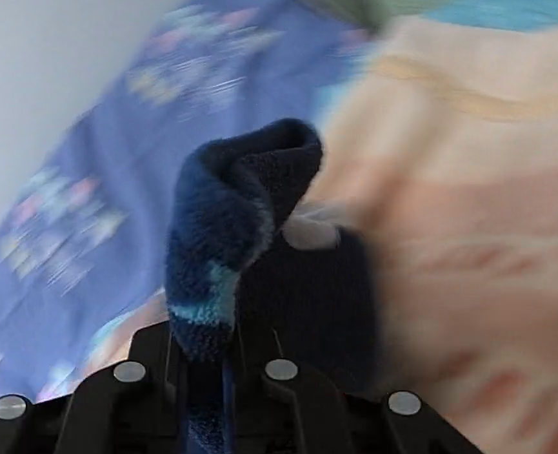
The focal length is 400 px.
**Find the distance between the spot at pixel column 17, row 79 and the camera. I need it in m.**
Along the camera's viewing axis, the spot at pixel column 17, row 79 is 0.890 m out.

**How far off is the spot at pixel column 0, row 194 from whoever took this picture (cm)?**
The camera sees the spot at pixel column 0, row 194 at a depth of 94.3 cm.

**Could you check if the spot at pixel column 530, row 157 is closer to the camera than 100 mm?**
No.

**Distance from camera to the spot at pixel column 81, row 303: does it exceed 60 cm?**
Yes.

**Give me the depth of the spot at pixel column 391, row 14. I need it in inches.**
Seen from the camera, the spot at pixel column 391, row 14 lies at a depth of 31.9 in.

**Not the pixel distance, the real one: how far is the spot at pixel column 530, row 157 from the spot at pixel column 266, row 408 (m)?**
A string stretched from the spot at pixel column 530, row 157 to the spot at pixel column 266, row 408 would measure 0.329 m.

